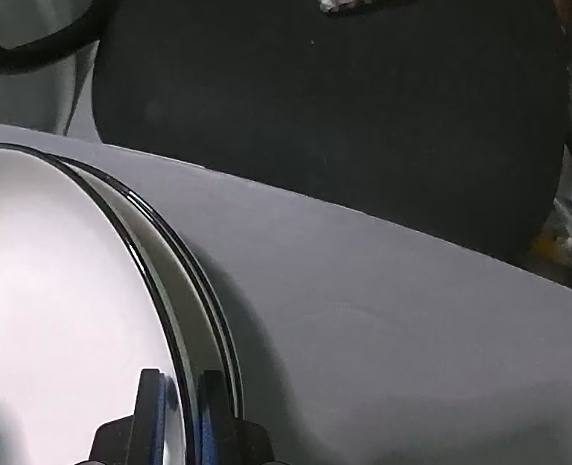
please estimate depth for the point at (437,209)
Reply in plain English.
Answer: About 37.5cm.
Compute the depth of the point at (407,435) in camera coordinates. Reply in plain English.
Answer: Roughly 14.4cm from the viewpoint.
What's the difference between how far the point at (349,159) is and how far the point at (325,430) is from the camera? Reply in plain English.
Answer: Depth difference is 23.9cm.
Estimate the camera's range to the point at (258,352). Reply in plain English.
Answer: Roughly 15.3cm.
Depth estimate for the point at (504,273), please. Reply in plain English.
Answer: The depth is 14.5cm.
